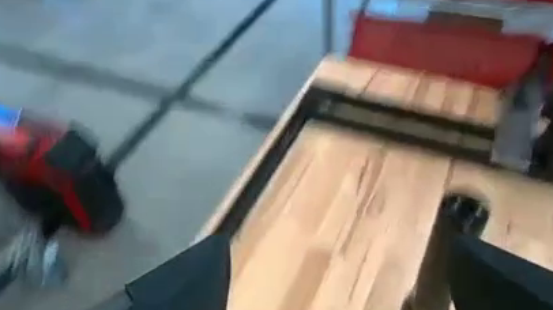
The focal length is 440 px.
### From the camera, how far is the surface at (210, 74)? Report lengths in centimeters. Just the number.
209.5

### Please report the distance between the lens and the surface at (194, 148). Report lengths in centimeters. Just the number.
173.9

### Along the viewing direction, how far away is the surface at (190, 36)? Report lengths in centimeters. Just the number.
237.1

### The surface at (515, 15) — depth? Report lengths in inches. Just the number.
40.8

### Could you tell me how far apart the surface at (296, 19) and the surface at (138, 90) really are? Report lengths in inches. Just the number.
35.0

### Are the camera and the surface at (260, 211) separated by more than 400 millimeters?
yes

